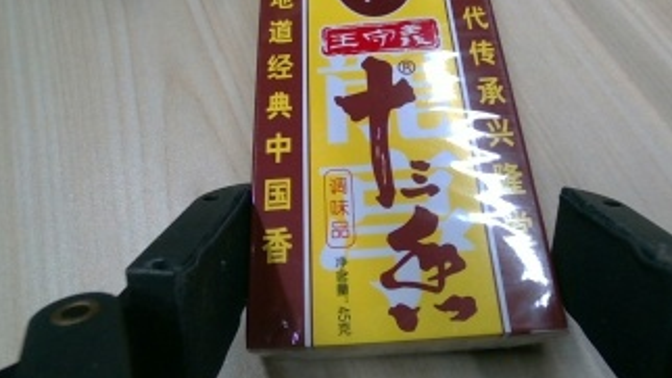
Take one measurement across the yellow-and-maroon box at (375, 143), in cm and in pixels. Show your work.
Actual span ≈ 5.5 cm
Edge pixels: (253, 143), (522, 143)
Span in pixels = 522 − 253 = 269 px
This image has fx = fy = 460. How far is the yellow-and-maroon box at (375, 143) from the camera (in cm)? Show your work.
Distance = focal length × actual span ÷ span in pixels = 460 × 5.5 ÷ 269 = 9.4 cm
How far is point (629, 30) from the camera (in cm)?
13.8
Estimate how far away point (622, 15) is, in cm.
14.0
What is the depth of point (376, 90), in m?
0.102
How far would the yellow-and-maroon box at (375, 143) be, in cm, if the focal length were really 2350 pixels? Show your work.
Distance = focal length × actual span ÷ span in pixels = 2350 × 5.5 ÷ 269 = 48.0 cm
